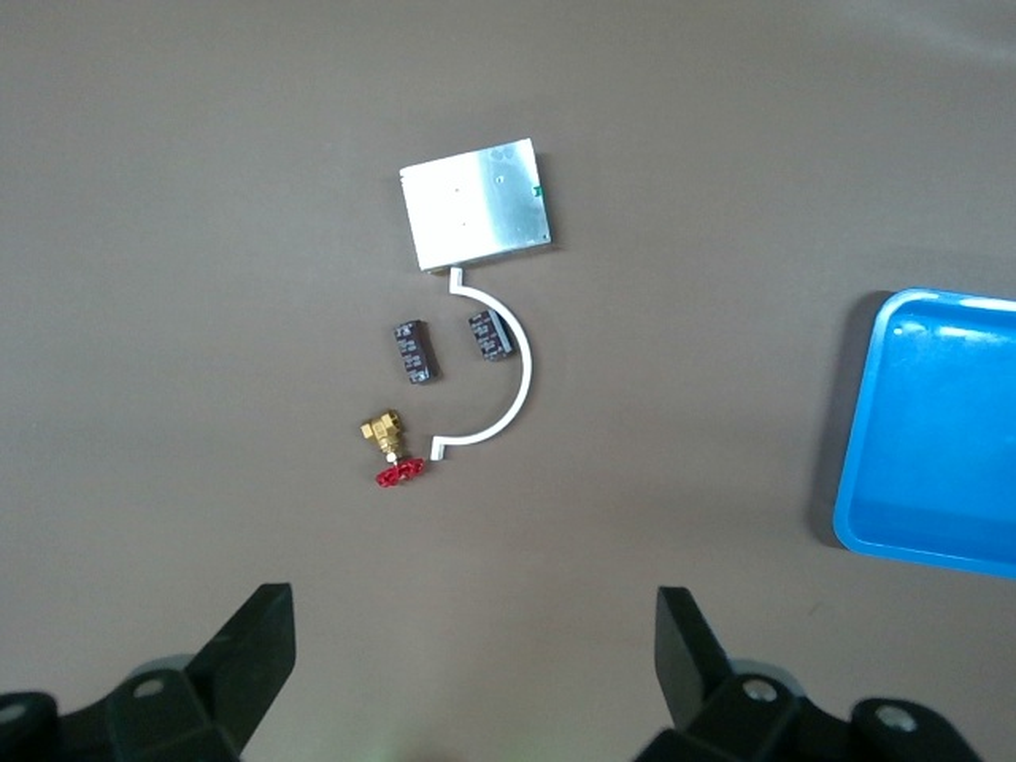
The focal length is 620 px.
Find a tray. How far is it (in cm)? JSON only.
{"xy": [929, 469], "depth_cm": 61.9}
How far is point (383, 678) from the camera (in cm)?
69.2
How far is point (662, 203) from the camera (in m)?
0.61
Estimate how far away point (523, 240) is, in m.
0.59
